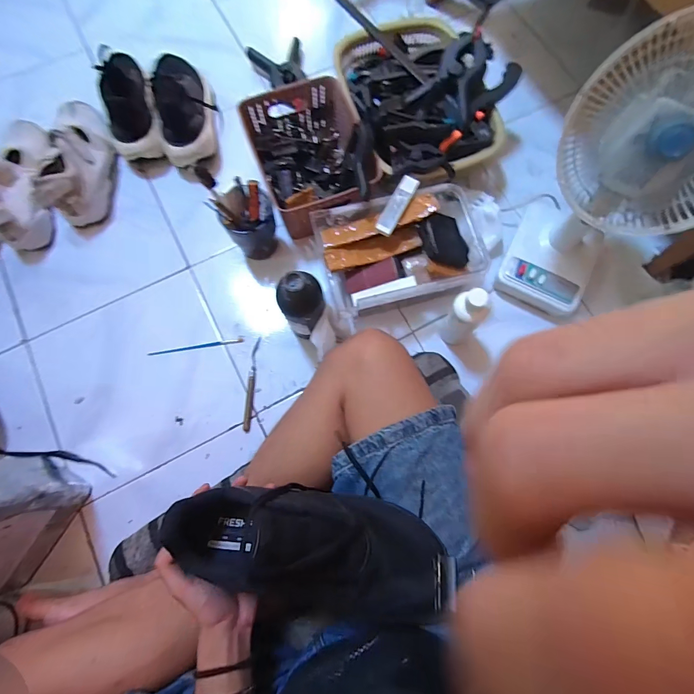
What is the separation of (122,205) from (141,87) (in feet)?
0.81

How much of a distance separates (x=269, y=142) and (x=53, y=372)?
1.822 ft

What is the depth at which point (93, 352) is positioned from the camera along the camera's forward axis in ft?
1.96

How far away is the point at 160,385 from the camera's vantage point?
60.3 centimetres

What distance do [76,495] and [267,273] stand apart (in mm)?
447

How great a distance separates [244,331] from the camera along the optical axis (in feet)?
2.03

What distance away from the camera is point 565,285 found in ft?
1.94

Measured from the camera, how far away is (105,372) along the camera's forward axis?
1.954 feet

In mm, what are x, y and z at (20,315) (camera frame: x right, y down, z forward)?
(-582, -57, 637)

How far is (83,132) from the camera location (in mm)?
683

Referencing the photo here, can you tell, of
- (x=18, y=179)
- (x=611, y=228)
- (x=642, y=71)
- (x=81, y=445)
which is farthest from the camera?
(x=18, y=179)

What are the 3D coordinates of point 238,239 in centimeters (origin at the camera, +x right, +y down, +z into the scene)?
(-17.6, -17.5, 58.3)

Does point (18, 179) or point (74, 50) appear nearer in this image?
point (18, 179)

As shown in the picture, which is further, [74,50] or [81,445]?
[74,50]

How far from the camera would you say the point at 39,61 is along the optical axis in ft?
2.52

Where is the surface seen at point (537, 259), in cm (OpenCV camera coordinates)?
(32.0, -14.6, 59.9)

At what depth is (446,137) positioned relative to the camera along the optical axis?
60.1 centimetres

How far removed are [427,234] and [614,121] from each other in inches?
10.13

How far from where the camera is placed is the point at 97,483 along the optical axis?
0.55m

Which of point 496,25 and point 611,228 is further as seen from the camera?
point 496,25

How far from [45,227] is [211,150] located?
336 mm

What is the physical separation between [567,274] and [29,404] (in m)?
0.91

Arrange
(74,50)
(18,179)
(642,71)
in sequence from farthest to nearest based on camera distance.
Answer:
(74,50) > (18,179) > (642,71)
